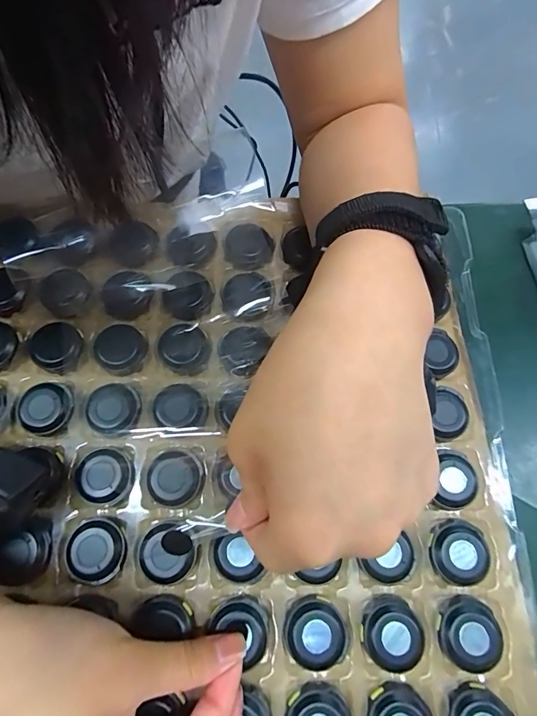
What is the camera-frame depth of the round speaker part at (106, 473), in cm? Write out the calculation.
Opposite edges: (74, 477), (132, 477)
Physical span parallel to the image plane ≈ 3.1 cm
Span in the image = 132 − 74 = 58 px
Focal length ≈ 410 px
Distance from the camera = focal length × physical span / span in the image = 410 × 3.1 / 58 = 21.9 cm
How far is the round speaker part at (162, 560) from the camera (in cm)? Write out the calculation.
Opposite edges: (166, 523), (166, 584)
Physical span parallel to the image plane ≈ 3.1 cm
Span in the image = 584 − 523 = 61 px
Distance from the camera = focal length × physical span / span in the image = 410 × 3.1 / 61 = 20.8 cm
